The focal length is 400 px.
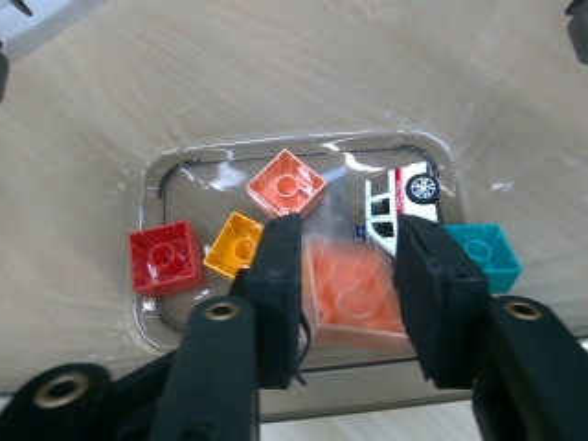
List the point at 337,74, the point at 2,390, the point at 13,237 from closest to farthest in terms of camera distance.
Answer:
the point at 2,390
the point at 13,237
the point at 337,74

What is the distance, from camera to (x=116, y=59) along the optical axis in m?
0.28

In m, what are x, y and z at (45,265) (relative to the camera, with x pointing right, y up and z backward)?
(-0.142, -0.026, -0.235)

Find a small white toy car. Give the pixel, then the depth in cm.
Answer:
[399, 197], 19.9 cm

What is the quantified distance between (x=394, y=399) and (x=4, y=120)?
0.968 feet

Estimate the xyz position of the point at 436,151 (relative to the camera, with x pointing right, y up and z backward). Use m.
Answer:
(0.091, 0.044, -0.251)

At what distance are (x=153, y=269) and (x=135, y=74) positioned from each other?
0.481ft

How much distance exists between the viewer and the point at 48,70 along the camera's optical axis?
0.28 m

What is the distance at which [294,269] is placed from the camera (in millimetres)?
80

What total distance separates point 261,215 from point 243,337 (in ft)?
0.58

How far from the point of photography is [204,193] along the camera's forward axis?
0.807 ft

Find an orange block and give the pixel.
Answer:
(353, 294)

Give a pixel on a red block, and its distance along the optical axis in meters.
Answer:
(166, 258), 0.214 meters

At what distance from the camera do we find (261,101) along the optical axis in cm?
26.7

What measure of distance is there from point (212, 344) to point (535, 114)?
28.0 cm

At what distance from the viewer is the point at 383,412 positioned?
0.668ft

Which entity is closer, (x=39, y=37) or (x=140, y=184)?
(x=140, y=184)

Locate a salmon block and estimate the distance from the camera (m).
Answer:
(287, 184), 0.222 m

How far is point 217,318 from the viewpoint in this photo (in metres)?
0.07

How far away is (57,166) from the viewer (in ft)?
0.84

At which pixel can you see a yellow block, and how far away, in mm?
[234, 243], 212 mm

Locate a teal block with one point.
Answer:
[482, 254]
